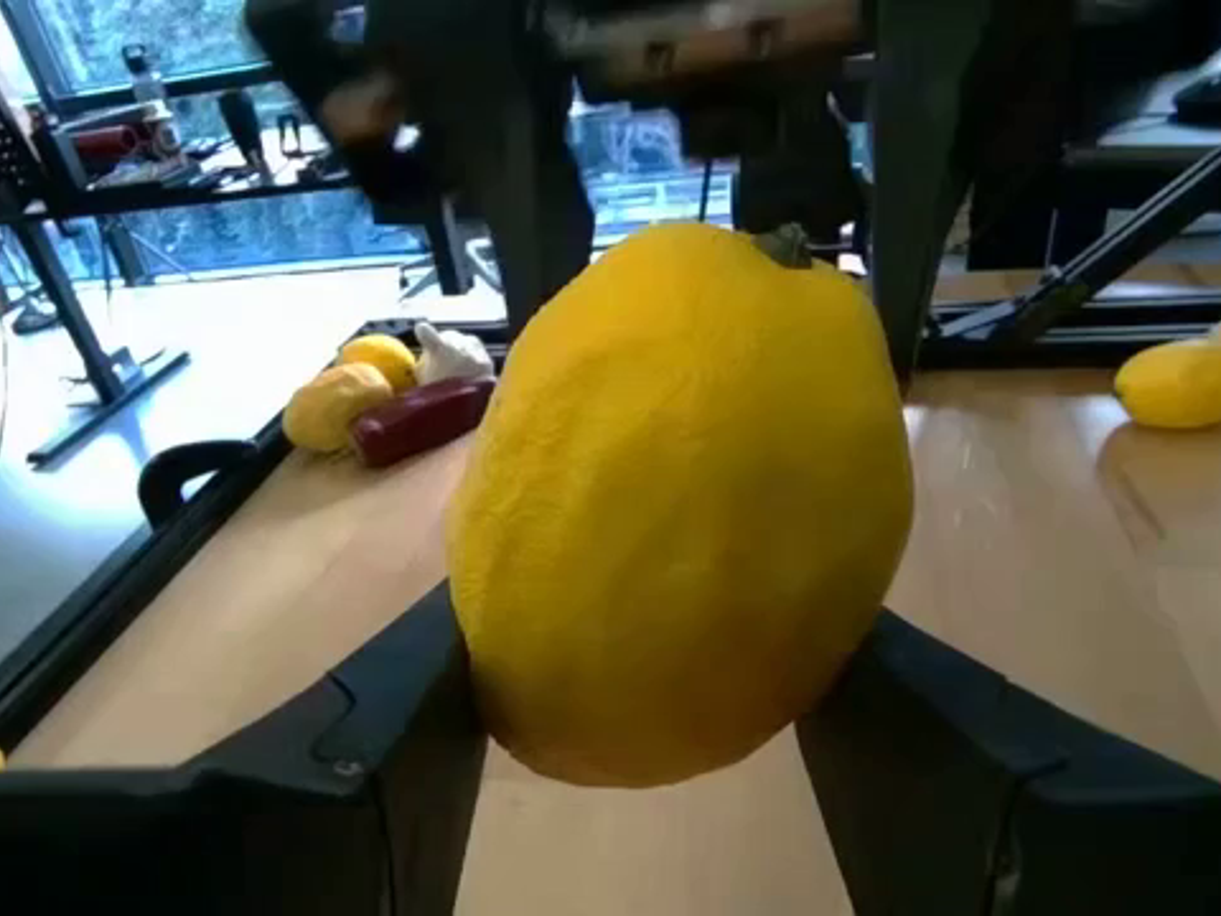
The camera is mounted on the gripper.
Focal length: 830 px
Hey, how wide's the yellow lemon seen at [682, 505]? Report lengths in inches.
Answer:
1.7
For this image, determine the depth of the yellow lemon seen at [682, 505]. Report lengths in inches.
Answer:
2.9
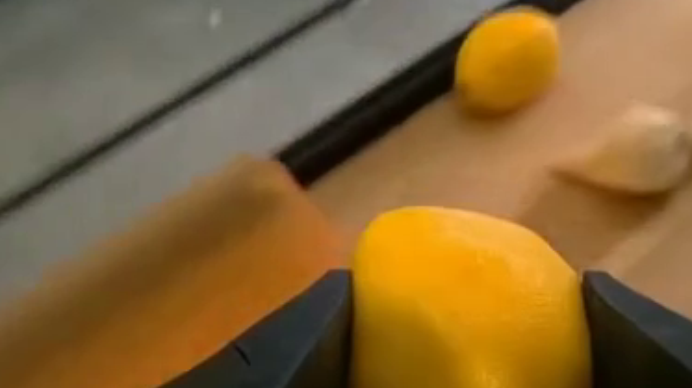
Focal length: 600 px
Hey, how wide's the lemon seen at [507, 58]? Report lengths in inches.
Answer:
2.3
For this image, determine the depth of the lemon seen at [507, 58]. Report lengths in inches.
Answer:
13.3
